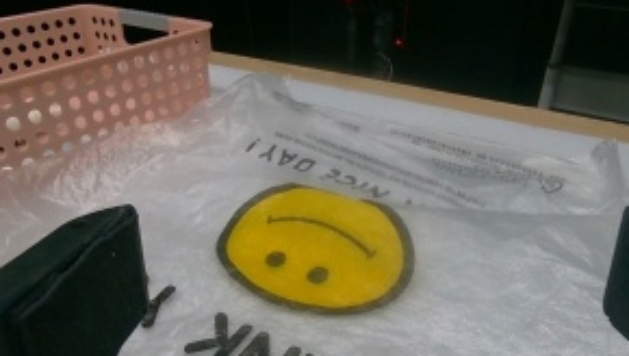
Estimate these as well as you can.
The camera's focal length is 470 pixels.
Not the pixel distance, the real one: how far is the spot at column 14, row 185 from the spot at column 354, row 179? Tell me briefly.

Around 23.8 cm.

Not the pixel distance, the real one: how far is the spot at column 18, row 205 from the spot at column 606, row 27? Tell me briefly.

Around 160.7 cm.

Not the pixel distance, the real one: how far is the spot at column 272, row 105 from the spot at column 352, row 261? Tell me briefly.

Around 17.3 cm.

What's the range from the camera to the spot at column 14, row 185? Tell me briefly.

About 33.6 cm.

